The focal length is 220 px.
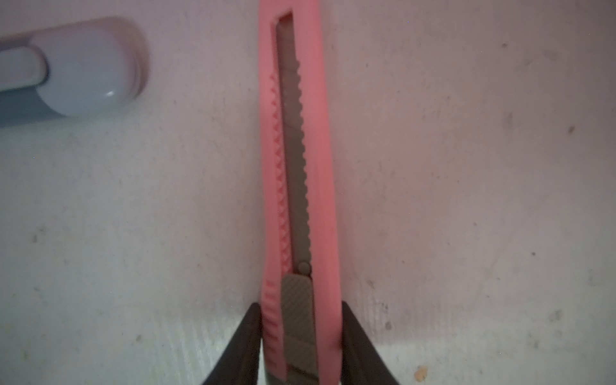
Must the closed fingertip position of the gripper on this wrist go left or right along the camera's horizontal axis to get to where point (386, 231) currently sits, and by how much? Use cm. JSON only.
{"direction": "right", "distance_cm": 3.8}

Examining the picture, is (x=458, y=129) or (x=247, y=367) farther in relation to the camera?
(x=458, y=129)

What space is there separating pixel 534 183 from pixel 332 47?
10.2 centimetres

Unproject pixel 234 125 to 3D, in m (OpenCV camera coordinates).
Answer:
(-0.027, -0.026, 0.090)

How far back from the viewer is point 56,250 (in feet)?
0.308

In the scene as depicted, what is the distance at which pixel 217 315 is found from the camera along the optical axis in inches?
3.87

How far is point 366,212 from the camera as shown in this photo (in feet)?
0.309

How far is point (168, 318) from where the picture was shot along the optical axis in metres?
0.098

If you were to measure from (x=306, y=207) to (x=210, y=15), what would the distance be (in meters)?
0.081

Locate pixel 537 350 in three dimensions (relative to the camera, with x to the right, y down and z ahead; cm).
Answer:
(11.1, 6.8, 10.0)

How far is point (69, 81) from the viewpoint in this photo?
0.265 feet

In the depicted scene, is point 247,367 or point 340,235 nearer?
point 247,367

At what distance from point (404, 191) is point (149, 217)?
0.362 feet

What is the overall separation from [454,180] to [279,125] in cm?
7.7

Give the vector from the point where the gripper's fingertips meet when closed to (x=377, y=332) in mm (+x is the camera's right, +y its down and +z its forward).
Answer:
(36, 10, 5)

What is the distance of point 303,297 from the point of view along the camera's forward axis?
0.080 metres

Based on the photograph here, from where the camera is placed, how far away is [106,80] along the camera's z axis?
0.082 meters

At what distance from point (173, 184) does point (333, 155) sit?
69 mm

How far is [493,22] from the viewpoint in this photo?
88mm

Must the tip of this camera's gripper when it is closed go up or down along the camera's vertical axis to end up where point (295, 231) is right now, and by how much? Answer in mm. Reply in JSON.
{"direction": "up", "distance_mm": 36}

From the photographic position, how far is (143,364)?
99 millimetres

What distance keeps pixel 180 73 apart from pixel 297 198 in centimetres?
6.7

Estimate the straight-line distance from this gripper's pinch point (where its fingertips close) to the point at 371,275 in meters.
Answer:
0.036

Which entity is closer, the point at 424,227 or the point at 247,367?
the point at 247,367

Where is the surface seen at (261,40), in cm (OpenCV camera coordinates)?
(-1.5, -5.6, 8.5)
